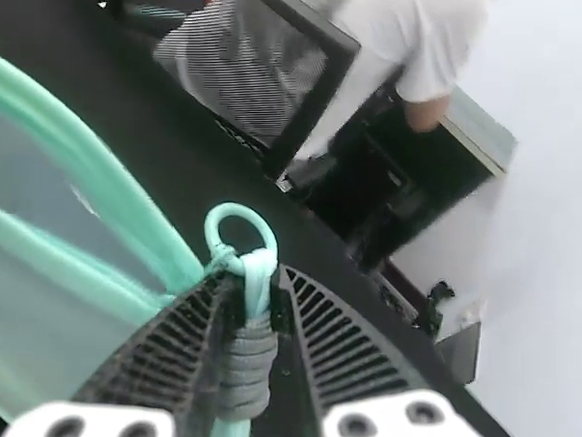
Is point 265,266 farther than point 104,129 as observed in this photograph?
No

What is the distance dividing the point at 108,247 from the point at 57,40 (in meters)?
0.46

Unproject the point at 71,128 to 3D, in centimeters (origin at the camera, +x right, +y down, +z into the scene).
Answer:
(-6.6, -2.7, 13.1)

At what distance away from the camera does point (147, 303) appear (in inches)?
5.65

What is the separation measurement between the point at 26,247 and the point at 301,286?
0.10 meters

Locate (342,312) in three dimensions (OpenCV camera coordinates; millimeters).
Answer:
(12, 21, 100)

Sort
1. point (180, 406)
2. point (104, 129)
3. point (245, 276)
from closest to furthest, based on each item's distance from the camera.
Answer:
point (180, 406) < point (245, 276) < point (104, 129)

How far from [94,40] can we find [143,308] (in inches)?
19.90

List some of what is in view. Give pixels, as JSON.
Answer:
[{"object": "zipper pull cord", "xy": [250, 292]}, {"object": "mesh chair", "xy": [248, 69]}]

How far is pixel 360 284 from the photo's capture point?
0.52 metres

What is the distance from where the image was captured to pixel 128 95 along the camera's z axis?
0.51 m

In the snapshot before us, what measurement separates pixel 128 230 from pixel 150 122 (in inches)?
15.35

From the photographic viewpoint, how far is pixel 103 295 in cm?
14.6

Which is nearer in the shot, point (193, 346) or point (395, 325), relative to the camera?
point (193, 346)

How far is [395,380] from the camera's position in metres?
0.08

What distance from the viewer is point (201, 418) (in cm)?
8.6

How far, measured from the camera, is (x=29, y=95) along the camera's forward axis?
0.421 feet

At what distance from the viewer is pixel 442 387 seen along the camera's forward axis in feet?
1.60
